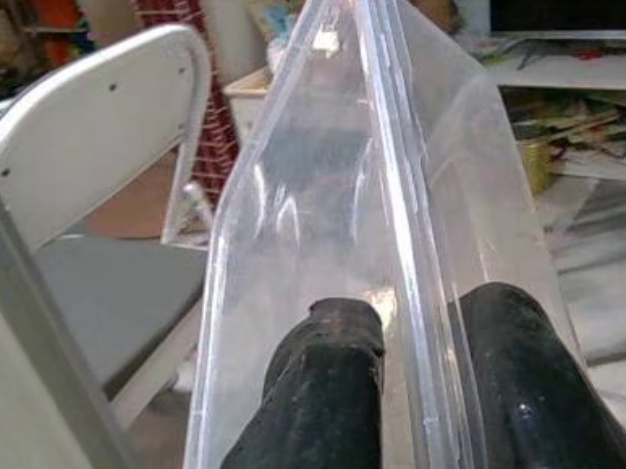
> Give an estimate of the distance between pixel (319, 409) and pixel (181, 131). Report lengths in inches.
34.4
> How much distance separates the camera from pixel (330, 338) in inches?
3.1
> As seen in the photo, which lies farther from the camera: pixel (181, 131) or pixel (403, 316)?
pixel (181, 131)
